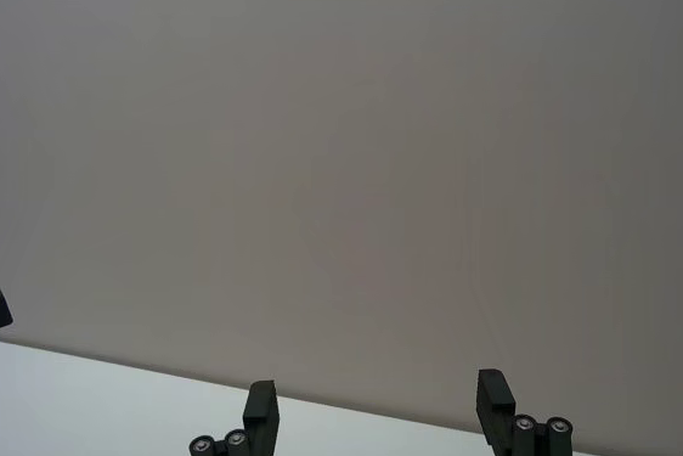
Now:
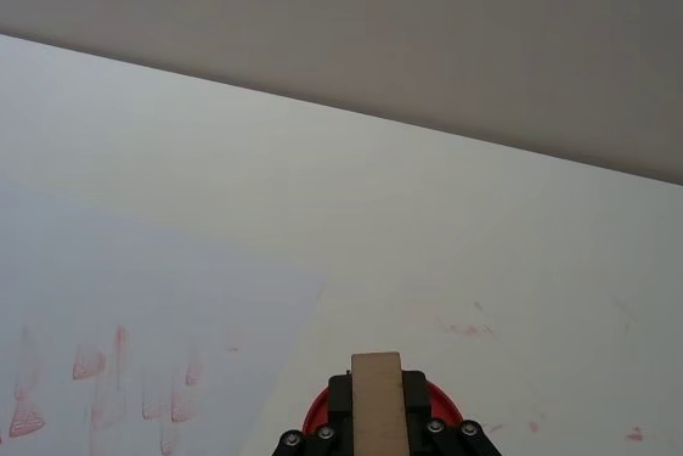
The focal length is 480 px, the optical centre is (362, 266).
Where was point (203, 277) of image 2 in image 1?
out of view
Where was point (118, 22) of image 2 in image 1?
[200, 353]
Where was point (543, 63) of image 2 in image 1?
[534, 383]
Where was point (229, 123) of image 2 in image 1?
[291, 439]
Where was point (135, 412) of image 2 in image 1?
out of view
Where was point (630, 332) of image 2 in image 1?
out of view
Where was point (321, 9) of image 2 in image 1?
[360, 348]
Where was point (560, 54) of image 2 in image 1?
[546, 377]
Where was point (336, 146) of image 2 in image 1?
out of view
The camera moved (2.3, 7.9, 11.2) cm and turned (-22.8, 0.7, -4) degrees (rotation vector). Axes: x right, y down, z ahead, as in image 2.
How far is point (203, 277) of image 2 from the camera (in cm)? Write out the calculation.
Match in image 1: out of view, so can't triangulate
Depth by eye ~ 24.8 cm
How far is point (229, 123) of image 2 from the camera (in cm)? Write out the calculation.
Match in image 1: (291, 439)
Lens distortion: small
Corrected for the turn = (291, 439) rotated by (22.8, -0.7, 4) degrees = (284, 236)
Parallax in y = 236 - 123 = 113 px
Pixels from centre = 236 - 266 = -30 px
Depth = (focal length * move down - pixels from centre * move ahead) / parallax = (480 * 7.9 - (-30) * 11.2) / 113 = (3792 - (-336)) / 113 = 4128 / 113 = 36.5 cm
